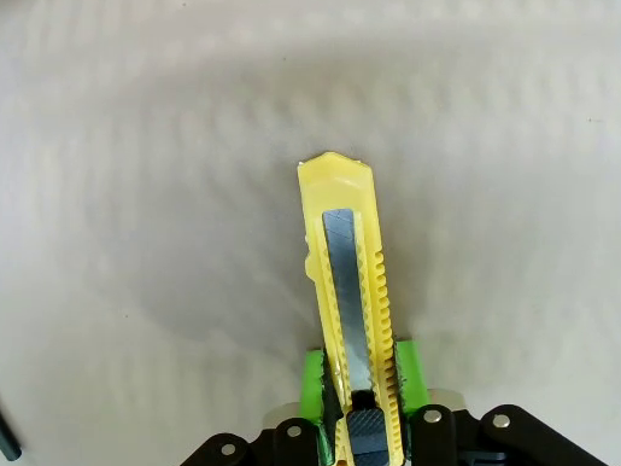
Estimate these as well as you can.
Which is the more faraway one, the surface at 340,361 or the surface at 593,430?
The surface at 593,430.
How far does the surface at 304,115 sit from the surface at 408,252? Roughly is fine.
6 centimeters.
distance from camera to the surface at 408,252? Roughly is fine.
14 centimeters.
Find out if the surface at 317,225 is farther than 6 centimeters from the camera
Yes.
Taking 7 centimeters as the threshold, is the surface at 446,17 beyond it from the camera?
Yes.
